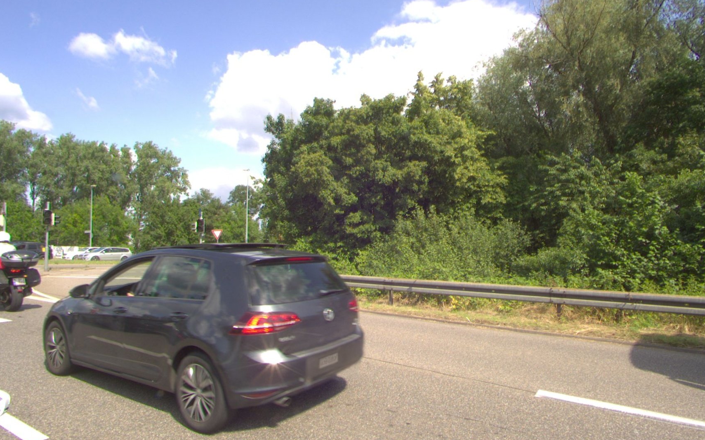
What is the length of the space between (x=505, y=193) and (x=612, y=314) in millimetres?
16710

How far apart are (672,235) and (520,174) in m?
14.7

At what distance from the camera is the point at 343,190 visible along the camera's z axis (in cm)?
2122

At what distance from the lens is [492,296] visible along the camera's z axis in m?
8.56

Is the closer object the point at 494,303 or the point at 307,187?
the point at 494,303

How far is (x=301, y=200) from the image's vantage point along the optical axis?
2756cm

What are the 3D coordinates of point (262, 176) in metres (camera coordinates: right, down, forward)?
(-10.00, -4.63, 45.75)

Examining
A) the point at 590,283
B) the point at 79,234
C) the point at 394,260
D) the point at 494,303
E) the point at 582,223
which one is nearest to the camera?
the point at 590,283

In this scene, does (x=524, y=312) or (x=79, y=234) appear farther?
(x=79, y=234)

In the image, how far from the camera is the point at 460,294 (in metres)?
9.00

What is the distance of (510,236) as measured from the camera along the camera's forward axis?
64.1ft

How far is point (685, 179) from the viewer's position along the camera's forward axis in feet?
35.4

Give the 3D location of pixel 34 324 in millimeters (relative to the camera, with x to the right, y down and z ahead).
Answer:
(-5690, 1812, 7422)

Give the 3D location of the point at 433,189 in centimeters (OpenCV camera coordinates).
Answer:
(495, -176, 2448)

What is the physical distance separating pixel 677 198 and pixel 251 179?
40.0m

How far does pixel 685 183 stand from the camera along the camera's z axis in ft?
35.7

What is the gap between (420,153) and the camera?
69.4ft

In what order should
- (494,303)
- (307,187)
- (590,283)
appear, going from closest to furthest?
1. (590,283)
2. (494,303)
3. (307,187)

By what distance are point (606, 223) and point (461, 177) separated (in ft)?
39.3

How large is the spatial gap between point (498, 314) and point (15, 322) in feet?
31.3

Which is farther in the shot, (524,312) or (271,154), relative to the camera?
(271,154)

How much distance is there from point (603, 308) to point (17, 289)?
1182cm

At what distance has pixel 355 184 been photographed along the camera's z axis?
2237 centimetres
